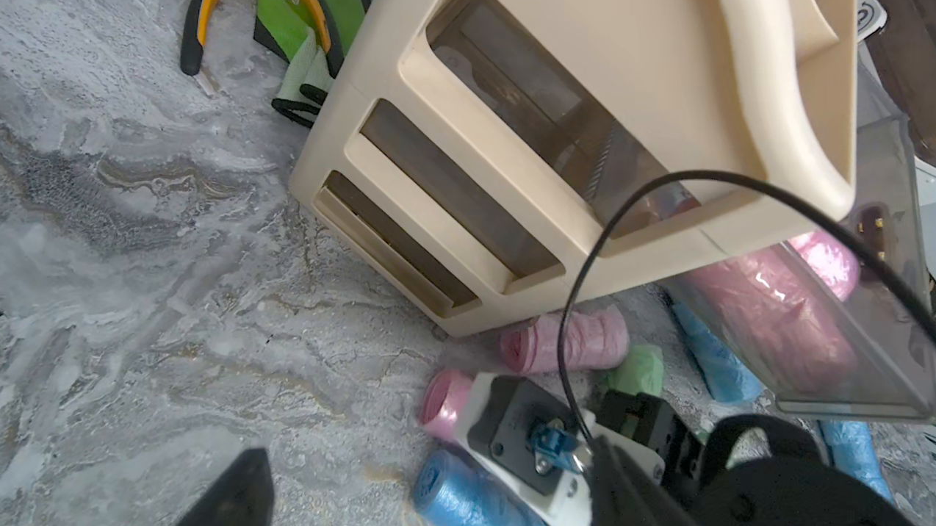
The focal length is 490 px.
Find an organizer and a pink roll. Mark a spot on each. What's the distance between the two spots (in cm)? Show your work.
Organizer: pixel (605, 32), depth ≈ 15.2 cm
Pink roll: pixel (449, 391), depth ≈ 31.5 cm
Gap across the image ≈ 16.9 cm
Depth gap = 31.5 − 15.2 = 16.3 cm
Total distance = √(gap across the image² + depth gap²) = √(16.9² + 16.3²) = 23.5 cm
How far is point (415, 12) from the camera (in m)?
0.174
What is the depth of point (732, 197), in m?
0.163
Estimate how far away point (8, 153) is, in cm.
27.1
